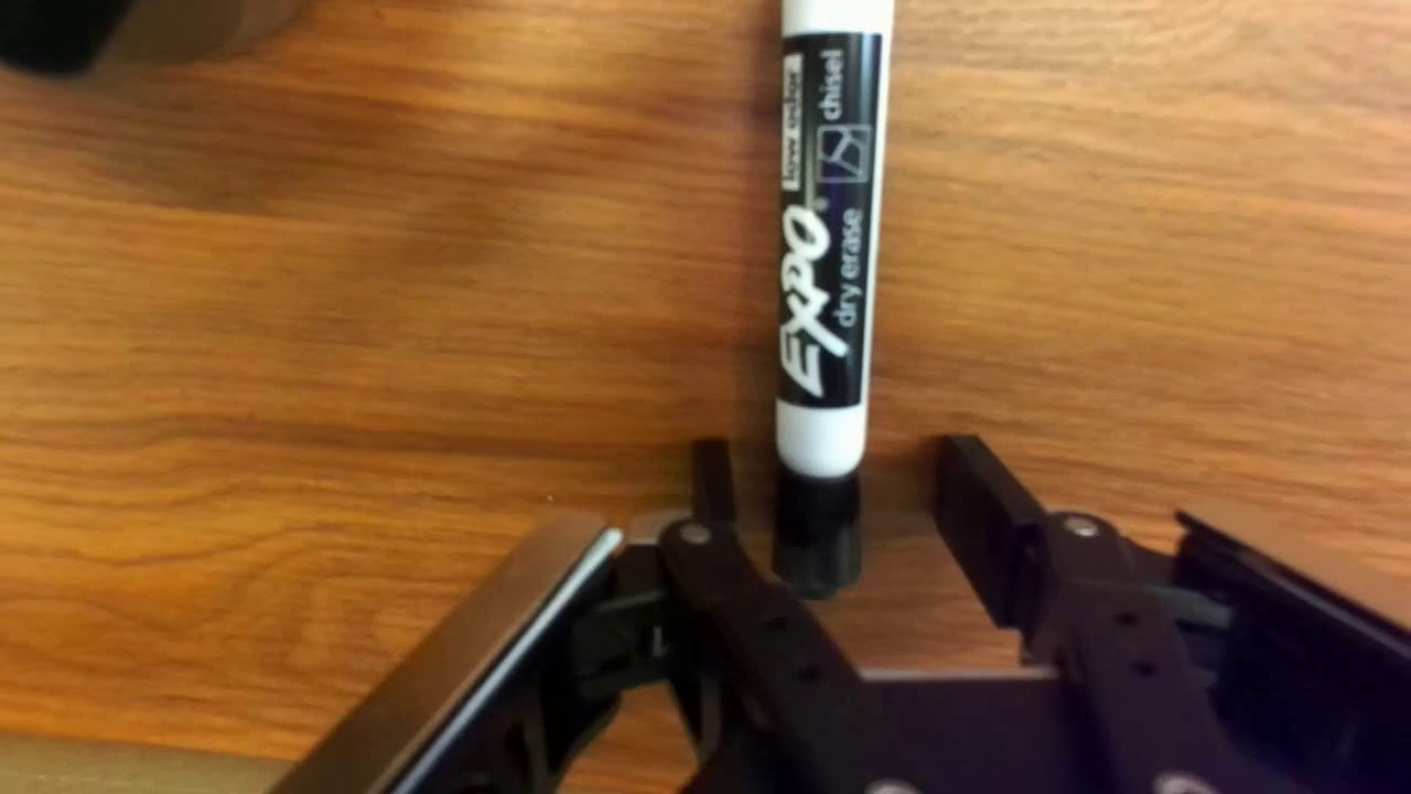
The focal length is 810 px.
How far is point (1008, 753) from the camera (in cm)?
8.4
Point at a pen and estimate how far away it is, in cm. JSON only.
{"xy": [835, 338], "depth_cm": 15.5}
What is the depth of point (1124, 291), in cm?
16.3
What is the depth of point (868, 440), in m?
0.17
